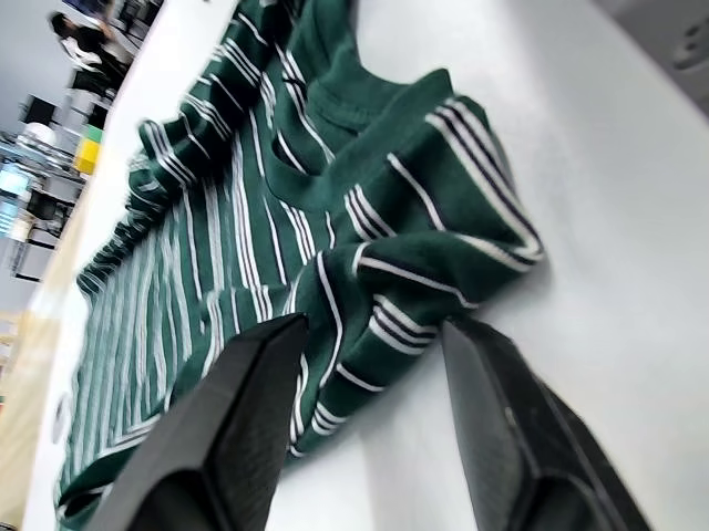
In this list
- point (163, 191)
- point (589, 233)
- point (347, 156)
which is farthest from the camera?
point (163, 191)

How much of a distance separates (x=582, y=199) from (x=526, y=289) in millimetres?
27

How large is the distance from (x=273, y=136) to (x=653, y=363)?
0.635ft

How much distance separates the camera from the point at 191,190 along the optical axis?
264mm

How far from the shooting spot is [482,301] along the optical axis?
0.088 m

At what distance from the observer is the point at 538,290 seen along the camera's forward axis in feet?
0.292

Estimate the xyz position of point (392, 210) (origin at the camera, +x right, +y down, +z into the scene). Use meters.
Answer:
(0.010, -0.026, 0.110)

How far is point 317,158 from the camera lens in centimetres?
16.3

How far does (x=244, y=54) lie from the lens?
220 millimetres

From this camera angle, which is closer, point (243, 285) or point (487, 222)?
point (487, 222)

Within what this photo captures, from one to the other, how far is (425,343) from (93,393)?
1.156ft

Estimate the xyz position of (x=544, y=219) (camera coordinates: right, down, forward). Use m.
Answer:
(0.049, -0.019, 0.091)

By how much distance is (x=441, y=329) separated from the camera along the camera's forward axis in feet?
0.304

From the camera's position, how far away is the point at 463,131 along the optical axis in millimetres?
96

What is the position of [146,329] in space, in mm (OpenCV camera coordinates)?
(-171, 31, 265)

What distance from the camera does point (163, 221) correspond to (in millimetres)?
300

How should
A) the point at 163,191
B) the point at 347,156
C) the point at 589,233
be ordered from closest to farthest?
the point at 589,233 < the point at 347,156 < the point at 163,191

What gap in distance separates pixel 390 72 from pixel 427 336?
0.392ft

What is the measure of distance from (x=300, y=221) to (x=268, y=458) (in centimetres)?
11.2

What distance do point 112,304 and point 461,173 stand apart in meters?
0.384

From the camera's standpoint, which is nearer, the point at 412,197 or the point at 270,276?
the point at 412,197

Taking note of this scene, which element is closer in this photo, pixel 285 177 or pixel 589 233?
pixel 589 233

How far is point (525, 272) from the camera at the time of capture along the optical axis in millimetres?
90
